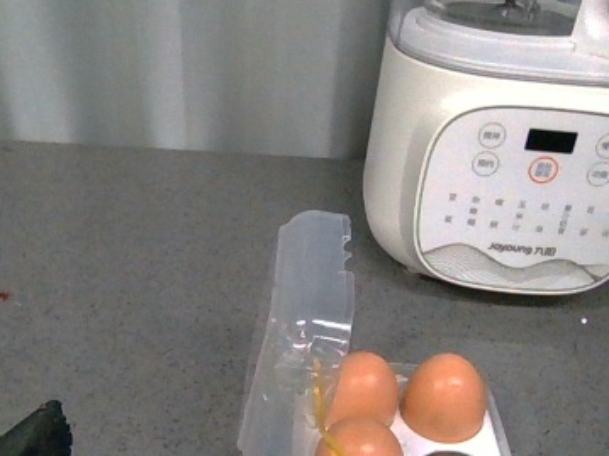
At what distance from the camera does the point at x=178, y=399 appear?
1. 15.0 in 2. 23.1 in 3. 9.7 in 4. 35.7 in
1. 15.0 in
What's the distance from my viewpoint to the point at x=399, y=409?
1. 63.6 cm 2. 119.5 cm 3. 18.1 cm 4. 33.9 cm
4. 33.9 cm
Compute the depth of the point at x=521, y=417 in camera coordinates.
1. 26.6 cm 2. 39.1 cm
2. 39.1 cm
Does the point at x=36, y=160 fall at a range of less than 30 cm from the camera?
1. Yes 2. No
2. No
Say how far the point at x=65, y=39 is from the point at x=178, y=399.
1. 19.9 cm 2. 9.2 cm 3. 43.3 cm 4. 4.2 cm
3. 43.3 cm
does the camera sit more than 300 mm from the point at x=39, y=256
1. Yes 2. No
1. Yes
